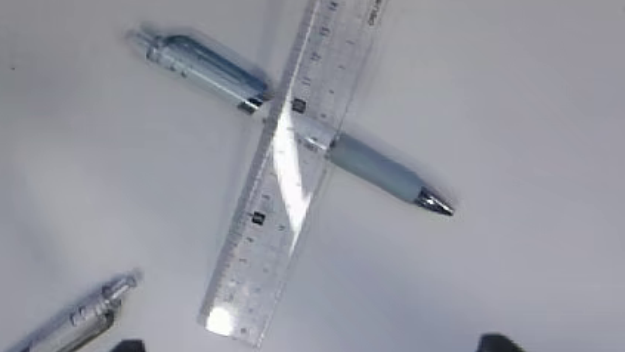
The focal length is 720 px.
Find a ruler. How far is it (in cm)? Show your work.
Pixel: (345, 11)
Endpoints: (259, 142), (326, 165)
Apparent span = sqrt((326 - 259)^2 + (165 - 142)^2) = 71 px
Physical span ≈ 3.0 cm
Depth = focal length * physical span / apparent span = 720 * 3.0 / 71 = 30.4 cm
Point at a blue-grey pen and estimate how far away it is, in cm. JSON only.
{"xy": [84, 321], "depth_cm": 31.3}
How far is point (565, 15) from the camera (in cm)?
27.8
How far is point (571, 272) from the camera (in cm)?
29.2
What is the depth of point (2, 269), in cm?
32.5
